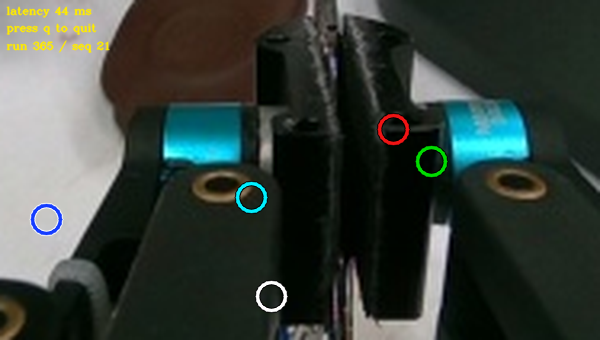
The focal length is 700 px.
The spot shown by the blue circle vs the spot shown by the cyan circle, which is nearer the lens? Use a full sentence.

Comparing the spot shown by the blue circle with the spot shown by the cyan circle, the nearer to the camera is the spot shown by the cyan circle.

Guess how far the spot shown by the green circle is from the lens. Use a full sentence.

From the viewpoint of this photo, the spot shown by the green circle is 88 mm away.

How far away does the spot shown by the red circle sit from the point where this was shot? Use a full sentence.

The photo places the spot shown by the red circle at a depth of 86 mm.

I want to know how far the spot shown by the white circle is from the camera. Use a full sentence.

In camera coordinates, the spot shown by the white circle has a depth of 62 mm.

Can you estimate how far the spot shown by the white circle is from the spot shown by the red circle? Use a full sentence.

The spot shown by the red circle and the spot shown by the white circle are 32 mm apart.

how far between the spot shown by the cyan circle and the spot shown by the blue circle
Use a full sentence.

distance from the spot shown by the cyan circle to the spot shown by the blue circle is roughly 245 mm

